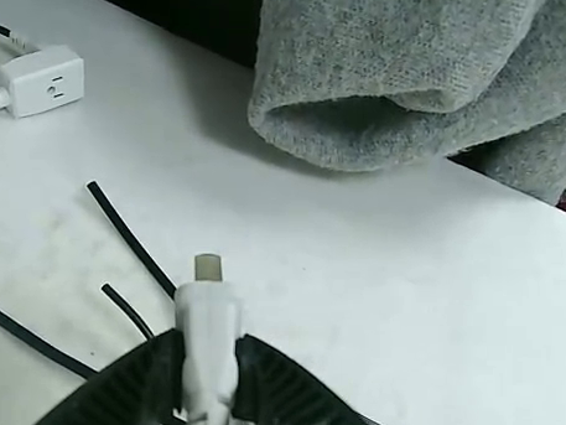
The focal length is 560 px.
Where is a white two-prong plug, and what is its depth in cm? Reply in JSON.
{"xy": [204, 310], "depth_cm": 13.5}
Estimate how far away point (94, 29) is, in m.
0.45
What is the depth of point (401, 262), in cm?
35.9
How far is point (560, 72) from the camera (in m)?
0.30
